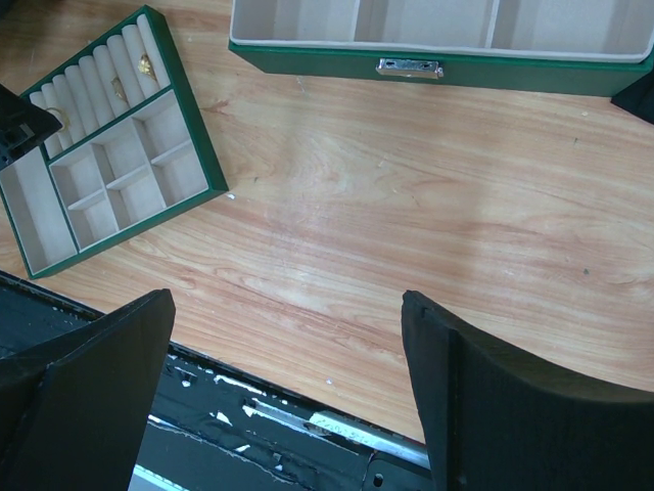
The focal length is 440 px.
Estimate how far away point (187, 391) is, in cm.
38.6
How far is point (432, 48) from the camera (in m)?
0.23
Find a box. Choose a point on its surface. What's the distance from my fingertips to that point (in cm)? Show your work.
Where the fingertips would meet: at (283, 301), depth ~ 14.9 cm
Box: at (123, 171), depth ~ 38.2 cm
Ahead = object depth - fingertip depth = 38.2 - 14.9 = 23.3 cm
Right of the fingertips ~ -15.0 cm
Down from the fingertips ~ -8.2 cm
Total distance = sqrt(ahead**2 + right**2 + down**2) = sqrt(23.3**2 + (-15.0)**2 + (-8.2)**2) = 28.9 cm
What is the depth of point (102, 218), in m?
0.39
